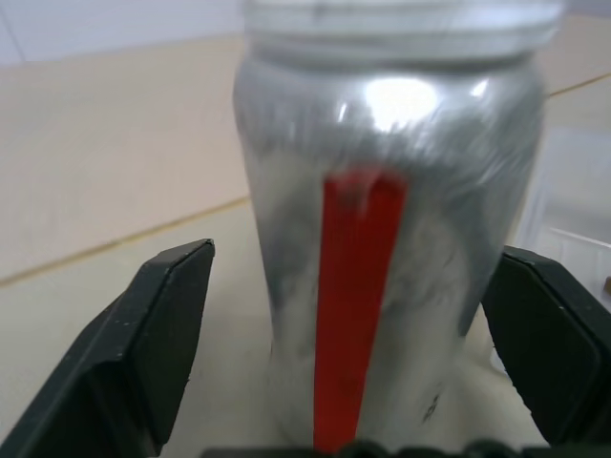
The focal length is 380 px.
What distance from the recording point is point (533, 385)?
0.242ft

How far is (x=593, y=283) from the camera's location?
14.9 centimetres

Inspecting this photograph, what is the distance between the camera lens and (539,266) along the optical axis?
0.248 feet

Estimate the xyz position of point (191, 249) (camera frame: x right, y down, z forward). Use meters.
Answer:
(-0.027, 0.004, 0.088)

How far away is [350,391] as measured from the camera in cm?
6.9

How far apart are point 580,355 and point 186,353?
0.073 meters

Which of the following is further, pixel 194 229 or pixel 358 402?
pixel 194 229

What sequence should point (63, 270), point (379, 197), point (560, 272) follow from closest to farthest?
point (379, 197)
point (560, 272)
point (63, 270)

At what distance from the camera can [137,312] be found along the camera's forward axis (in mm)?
64

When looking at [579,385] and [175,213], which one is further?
[175,213]

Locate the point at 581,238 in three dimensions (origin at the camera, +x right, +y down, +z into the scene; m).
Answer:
(0.124, 0.003, 0.168)

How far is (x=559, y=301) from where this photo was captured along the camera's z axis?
0.222ft

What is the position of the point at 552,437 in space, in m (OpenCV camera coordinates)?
(0.044, 0.037, 0.066)

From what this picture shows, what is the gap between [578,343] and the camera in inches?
2.47

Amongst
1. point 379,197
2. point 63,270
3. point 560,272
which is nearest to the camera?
point 379,197

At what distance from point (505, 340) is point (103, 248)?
161 millimetres

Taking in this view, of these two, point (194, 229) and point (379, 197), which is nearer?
point (379, 197)

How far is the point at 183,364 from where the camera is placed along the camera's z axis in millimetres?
77

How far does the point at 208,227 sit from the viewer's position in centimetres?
17.7

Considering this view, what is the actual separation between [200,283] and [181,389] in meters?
0.024

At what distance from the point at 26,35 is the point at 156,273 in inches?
19.82
